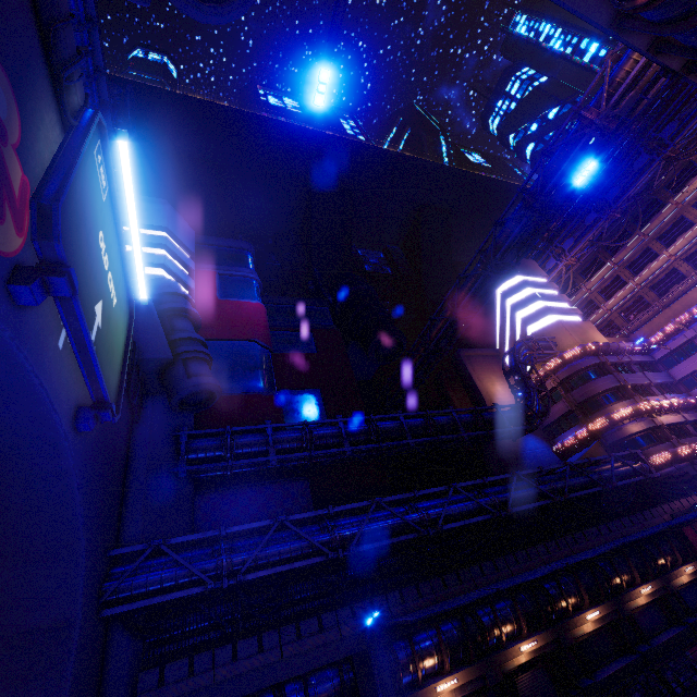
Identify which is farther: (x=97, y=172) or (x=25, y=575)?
(x=25, y=575)

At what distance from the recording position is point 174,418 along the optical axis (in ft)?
69.4

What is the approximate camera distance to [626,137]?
45.8 metres

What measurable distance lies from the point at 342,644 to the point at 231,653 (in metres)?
4.56

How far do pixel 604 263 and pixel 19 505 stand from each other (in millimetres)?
69202

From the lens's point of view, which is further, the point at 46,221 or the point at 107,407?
the point at 107,407

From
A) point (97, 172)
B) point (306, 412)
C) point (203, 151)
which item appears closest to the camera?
point (97, 172)

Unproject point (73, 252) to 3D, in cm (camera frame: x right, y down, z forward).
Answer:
(-600, -210, 760)

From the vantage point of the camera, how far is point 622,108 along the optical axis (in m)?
19.0

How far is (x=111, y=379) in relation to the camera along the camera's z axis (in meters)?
11.2

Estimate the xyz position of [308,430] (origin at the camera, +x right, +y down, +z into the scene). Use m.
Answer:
(-2.68, 5.55, 23.52)

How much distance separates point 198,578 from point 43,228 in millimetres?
13707

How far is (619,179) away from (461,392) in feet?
118

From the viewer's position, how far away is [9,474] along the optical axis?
9281mm

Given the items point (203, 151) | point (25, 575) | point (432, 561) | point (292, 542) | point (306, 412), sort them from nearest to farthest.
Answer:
point (25, 575) < point (292, 542) < point (432, 561) < point (306, 412) < point (203, 151)

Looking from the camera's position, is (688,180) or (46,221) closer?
(46,221)

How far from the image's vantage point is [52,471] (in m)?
9.68

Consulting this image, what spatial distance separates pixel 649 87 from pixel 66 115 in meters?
15.3

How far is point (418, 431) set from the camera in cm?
2683

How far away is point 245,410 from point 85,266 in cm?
1797

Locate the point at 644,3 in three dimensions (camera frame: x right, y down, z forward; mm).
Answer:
(5545, -6464, 6535)

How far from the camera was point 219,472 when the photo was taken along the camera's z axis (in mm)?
20844

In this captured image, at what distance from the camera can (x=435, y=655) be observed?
16000 mm
